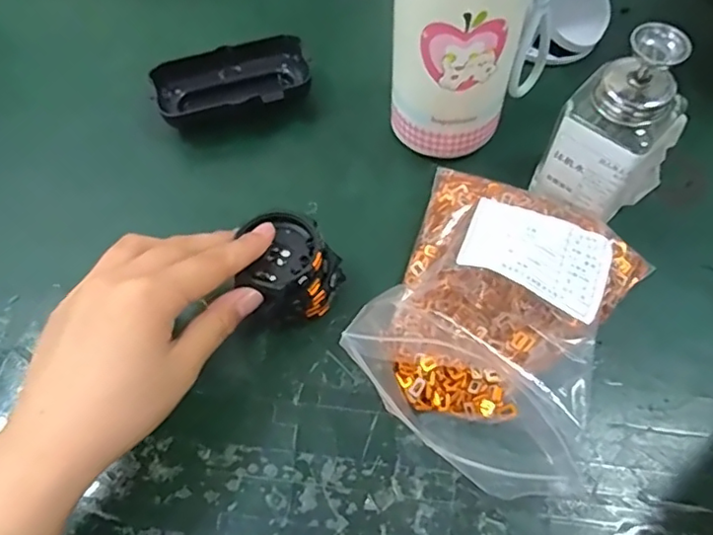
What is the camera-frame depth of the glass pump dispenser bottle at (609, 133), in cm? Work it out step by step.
Opposite edges: (667, 24), (581, 208)
True size across the view ~ 11.6 cm
Size in pixels = sqrt((667 - 581)**2 + (208 - 24)**2) = 203 px
Focal length ~ 580 px
Distance from the camera = focal length * true size / size in pixels = 580 * 11.6 / 203 = 33.1 cm
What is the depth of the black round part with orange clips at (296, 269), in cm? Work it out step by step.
Opposite edges: (283, 211), (283, 327)
True size across the view ~ 6.6 cm
Size in pixels = 327 - 211 = 116 px
Distance from the camera = focal length * true size / size in pixels = 580 * 6.6 / 116 = 33.0 cm
